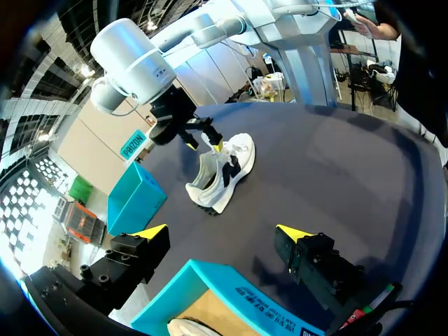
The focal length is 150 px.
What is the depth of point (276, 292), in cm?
21.7
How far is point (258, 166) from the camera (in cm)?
45.4
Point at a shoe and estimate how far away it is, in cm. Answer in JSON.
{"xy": [222, 168], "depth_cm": 40.1}
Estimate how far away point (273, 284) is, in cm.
23.4
